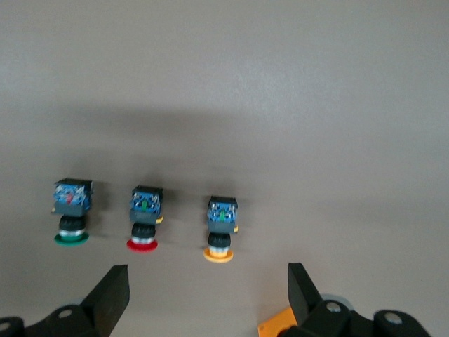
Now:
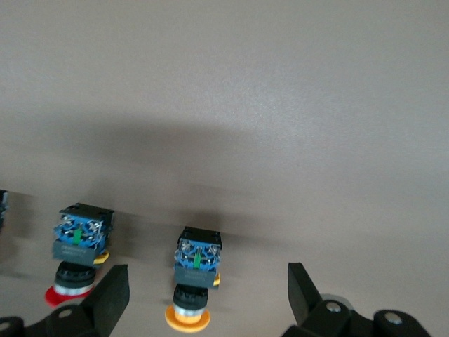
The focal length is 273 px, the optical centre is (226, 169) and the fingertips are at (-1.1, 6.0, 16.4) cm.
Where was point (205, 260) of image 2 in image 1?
[227, 215]
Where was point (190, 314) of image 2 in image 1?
[220, 250]
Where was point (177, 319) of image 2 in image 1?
[211, 254]
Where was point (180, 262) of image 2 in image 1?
[211, 218]
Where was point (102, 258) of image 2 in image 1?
[159, 219]
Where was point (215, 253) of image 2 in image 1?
[233, 210]
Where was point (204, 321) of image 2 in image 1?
[229, 255]
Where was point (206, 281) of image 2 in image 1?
[229, 229]
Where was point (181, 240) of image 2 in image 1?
[210, 203]
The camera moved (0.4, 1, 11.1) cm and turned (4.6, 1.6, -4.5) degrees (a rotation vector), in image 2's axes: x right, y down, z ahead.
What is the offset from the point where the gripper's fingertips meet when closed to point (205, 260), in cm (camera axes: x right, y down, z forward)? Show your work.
In image 1: (227, 215)
Lens distortion: small
With the camera's turn undone = (227, 215) rotated by (-4.6, -1.6, 4.5) degrees = (215, 238)
Disparity in y = 238 - 260 = -22 px
Pixels from centre = 238 - 169 = 69 px
Depth = (focal length * move down - pixels from centre * move ahead) / disparity = (273 * 1 - 69 * 11.1) / (-22) = (273 - 765.9) / (-22) = -492.9 / (-22) = 22.4 cm
Right of the camera = (x - centre x) * depth / focal length = (205 - 226) * 22.4 / 273 = -1.7 cm
Down from the camera = (y - centre y) * depth / focal length = (260 - 169) * 22.4 / 273 = 7.5 cm
Offset = (right, down, depth) - fingertips = (-1.7, 7.5, 22.4) - (-1.1, 6.0, 16.4) = (-0.6, 1.5, 6.0) cm
If I closed now, would that point be between the fingertips? no
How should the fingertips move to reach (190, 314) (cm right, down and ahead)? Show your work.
In image 1: (220, 250)
Lens distortion: small
With the camera's turn undone = (220, 250) rotated by (-4.6, -1.6, 4.5) degrees = (205, 274)
Disparity in y = 274 - 314 = -40 px
Pixels from centre = 274 - 169 = 105 px
Depth = (focal length * move down - pixels from centre * move ahead) / disparity = (273 * 1 - 105 * 11.1) / (-40) = (273 - 1165.5) / (-40) = -892.5 / (-40) = 22.3 cm
Right of the camera = (x - centre x) * depth / focal length = (190 - 226) * 22.3 / 273 = -2.9 cm
Down from the camera = (y - centre y) * depth / focal length = (314 - 169) * 22.3 / 273 = 11.8 cm
Offset = (right, down, depth) - fingertips = (-2.9, 11.8, 22.3) - (-1.1, 6.0, 16.4) = (-1.8, 5.8, 5.9) cm
If I closed now, would that point be between the fingertips? no
